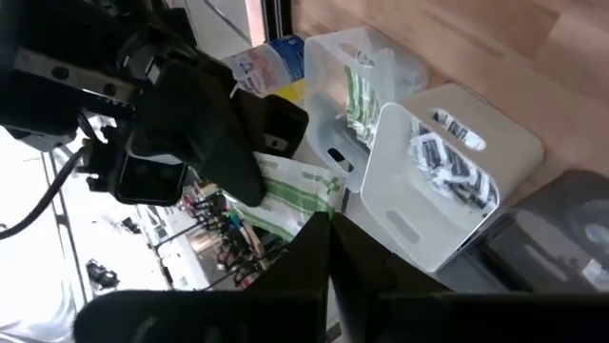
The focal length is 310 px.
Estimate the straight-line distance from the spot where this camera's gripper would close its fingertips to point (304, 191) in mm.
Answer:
28

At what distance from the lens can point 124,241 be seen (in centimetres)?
381.1

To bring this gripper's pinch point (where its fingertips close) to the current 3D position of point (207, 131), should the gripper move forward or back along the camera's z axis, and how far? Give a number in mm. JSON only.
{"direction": "forward", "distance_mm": 51}

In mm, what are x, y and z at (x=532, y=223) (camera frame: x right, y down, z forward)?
(237, 52, 320)

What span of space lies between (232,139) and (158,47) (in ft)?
0.233

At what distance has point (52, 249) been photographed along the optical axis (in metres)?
3.397

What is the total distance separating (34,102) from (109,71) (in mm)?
35

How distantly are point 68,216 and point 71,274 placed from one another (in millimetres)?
685

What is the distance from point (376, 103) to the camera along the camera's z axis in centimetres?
38.3

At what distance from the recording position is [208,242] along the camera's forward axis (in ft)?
12.714

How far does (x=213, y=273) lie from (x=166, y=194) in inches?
153.70

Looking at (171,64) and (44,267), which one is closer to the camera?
(171,64)

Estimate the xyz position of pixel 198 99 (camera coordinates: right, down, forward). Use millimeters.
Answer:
(-57, -39, 162)

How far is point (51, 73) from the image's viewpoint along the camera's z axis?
13.8 cm

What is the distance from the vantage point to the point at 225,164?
0.156 meters

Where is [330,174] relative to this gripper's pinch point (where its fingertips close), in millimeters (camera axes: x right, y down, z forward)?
(-1, -19, 11)

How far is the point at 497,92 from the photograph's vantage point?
0.289 m

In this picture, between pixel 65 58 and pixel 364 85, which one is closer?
pixel 65 58

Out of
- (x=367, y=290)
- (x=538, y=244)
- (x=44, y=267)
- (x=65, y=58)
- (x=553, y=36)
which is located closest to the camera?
(x=367, y=290)

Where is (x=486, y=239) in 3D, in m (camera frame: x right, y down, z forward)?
(0.223, 0.081, 0.379)

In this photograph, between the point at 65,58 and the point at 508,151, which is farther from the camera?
the point at 508,151

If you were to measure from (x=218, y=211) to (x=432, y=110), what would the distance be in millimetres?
3829

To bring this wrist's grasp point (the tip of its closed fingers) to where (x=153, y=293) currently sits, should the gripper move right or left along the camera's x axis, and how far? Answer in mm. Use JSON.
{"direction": "left", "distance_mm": 27}

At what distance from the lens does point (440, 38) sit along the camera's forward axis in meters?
0.312

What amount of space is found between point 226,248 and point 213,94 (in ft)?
12.911

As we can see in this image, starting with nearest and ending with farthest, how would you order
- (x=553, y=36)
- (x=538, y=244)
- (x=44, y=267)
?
(x=553, y=36) → (x=538, y=244) → (x=44, y=267)

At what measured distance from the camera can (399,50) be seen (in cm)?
35.8
